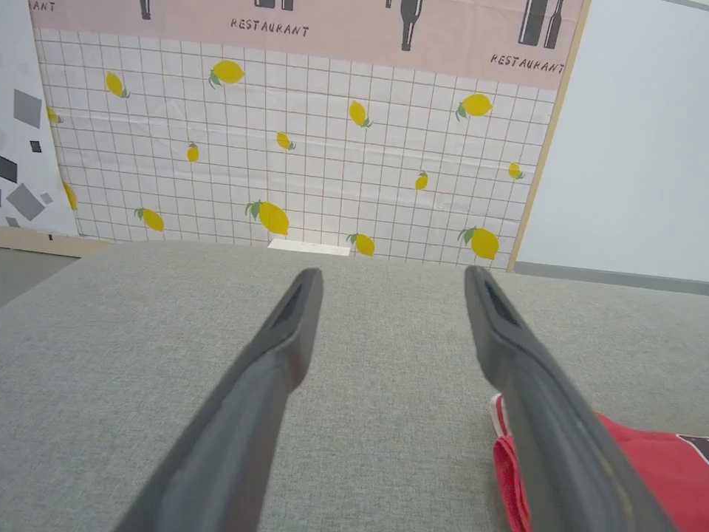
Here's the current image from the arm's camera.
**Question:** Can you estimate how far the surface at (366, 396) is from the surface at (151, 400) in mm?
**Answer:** The distance is about 154 mm.

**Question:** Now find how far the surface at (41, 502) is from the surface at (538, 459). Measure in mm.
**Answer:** Roughly 269 mm.

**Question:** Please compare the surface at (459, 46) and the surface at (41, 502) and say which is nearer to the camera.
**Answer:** That's the surface at (41, 502).

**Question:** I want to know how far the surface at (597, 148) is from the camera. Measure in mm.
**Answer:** Somewhere near 1005 mm.

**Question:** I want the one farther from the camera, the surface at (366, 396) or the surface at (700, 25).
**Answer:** the surface at (700, 25)

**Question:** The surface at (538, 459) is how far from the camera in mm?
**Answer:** Around 60 mm.

